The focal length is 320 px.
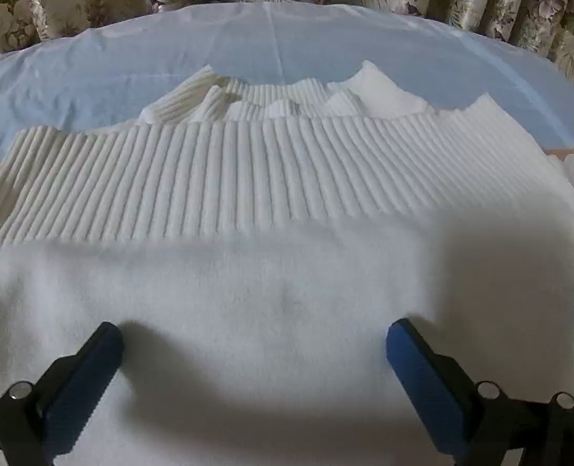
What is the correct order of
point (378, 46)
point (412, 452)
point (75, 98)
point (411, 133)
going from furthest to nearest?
point (378, 46), point (75, 98), point (411, 133), point (412, 452)

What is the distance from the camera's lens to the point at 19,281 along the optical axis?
0.339 feet

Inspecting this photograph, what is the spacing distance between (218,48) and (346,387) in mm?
274

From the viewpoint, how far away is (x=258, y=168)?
159 mm

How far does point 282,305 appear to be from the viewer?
0.367 ft

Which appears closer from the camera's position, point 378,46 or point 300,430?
point 300,430

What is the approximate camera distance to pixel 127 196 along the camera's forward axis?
0.144m

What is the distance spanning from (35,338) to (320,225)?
0.418ft

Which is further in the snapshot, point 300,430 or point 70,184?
point 70,184

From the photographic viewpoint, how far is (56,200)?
5.50 inches

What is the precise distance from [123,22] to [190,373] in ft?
1.250

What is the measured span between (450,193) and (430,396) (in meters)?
0.116

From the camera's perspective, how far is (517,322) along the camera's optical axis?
0.383ft

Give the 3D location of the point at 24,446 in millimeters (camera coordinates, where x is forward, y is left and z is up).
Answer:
(39, 52, -45)

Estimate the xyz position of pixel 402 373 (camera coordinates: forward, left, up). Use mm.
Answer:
(93, -38, -45)

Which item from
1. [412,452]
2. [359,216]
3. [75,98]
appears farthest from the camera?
[75,98]

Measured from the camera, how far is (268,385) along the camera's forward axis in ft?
0.317

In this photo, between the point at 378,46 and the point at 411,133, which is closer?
the point at 411,133

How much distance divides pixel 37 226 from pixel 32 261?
24 mm

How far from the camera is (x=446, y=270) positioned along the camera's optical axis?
0.409 ft

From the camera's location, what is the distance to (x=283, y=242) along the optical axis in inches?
5.08

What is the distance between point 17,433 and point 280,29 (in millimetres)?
341

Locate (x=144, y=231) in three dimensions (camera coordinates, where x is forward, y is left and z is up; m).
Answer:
(0.131, 0.061, 0.000)
